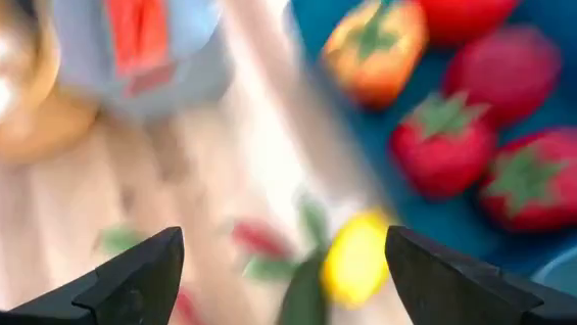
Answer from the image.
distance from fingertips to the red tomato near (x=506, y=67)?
22.4 cm
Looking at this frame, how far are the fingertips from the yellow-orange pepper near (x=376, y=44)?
20.2 cm
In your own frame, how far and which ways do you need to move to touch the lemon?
Right by 5.8 cm; down by 7.6 cm; forward by 9.9 cm
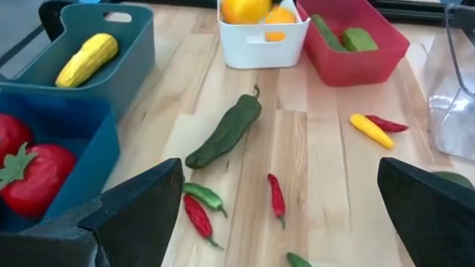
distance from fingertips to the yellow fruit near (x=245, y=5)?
21.7 cm
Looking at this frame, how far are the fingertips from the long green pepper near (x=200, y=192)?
21.9 cm
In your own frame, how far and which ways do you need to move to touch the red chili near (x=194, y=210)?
Left by 7.0 cm; down by 12.9 cm; forward by 15.1 cm
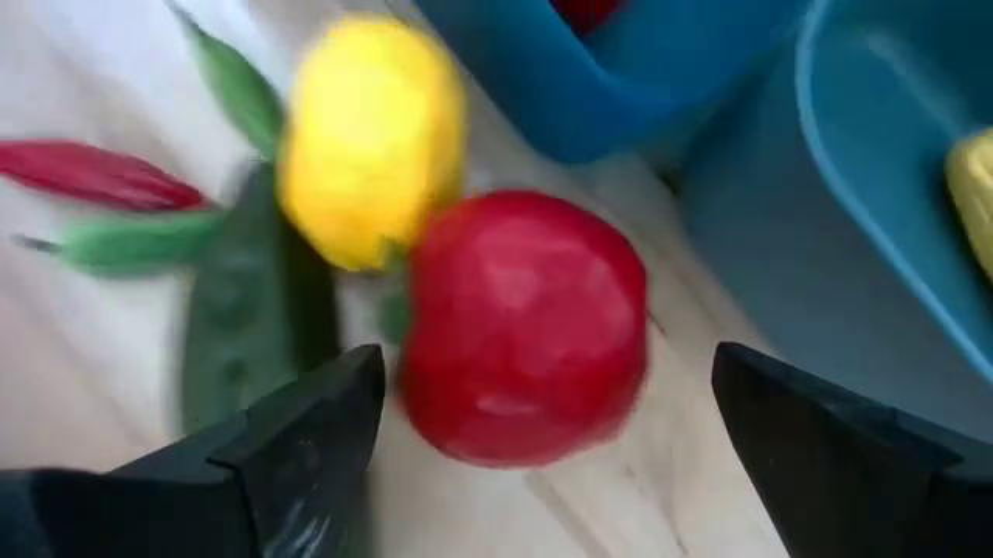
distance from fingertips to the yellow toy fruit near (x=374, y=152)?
6.5 cm
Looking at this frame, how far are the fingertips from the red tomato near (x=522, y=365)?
1.2 cm
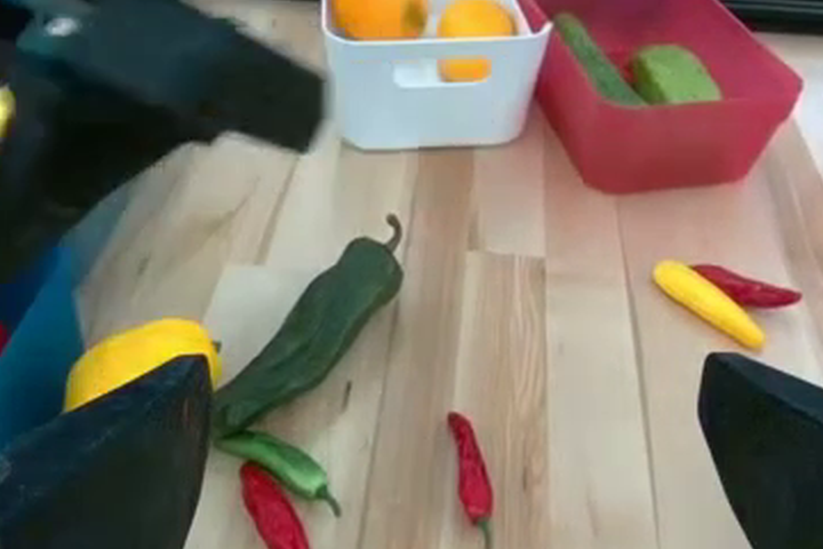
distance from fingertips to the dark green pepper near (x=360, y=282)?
25.2 cm
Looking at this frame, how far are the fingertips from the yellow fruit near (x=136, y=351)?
23.3 cm
